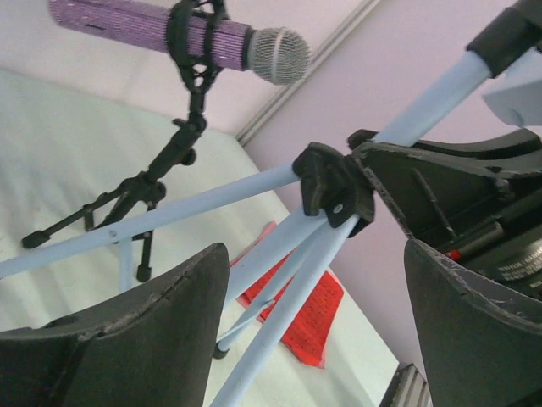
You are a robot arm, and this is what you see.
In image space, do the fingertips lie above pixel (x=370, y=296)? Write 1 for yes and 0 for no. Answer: 1
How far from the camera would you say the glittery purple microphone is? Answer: 313 millimeters
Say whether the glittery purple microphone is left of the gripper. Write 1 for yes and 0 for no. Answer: 1
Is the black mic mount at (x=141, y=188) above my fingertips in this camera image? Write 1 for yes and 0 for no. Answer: 1
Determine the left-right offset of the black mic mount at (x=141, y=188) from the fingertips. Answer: left by 185 millimeters
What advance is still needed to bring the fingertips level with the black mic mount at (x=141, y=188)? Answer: 175 millimeters
